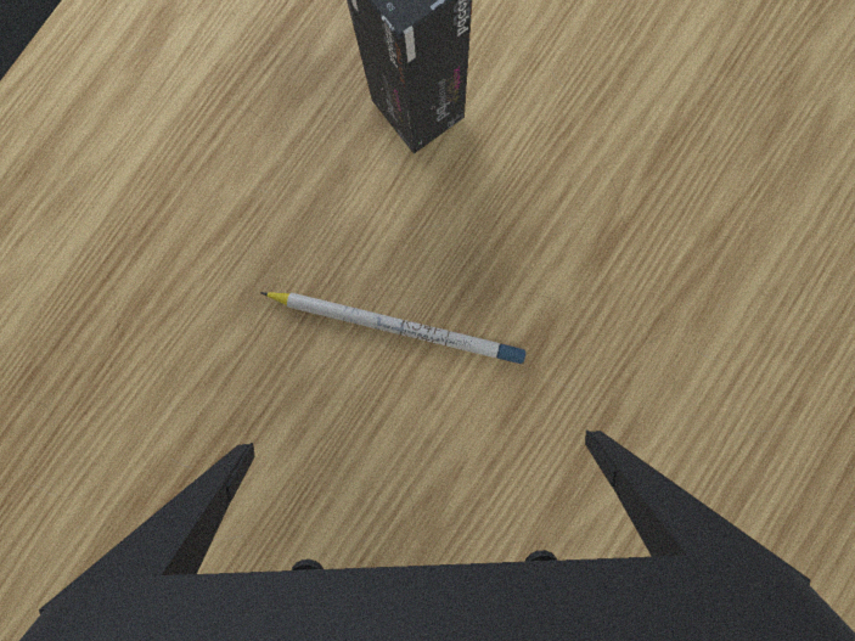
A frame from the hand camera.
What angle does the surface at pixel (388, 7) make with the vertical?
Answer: Approx. 90°.
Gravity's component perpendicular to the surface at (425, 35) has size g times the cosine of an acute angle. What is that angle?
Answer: Approx. 90°.
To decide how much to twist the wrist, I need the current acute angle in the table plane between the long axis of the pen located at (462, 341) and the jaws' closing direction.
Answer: Approx. 16°.
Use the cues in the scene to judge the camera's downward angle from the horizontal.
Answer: Approx. 82°.
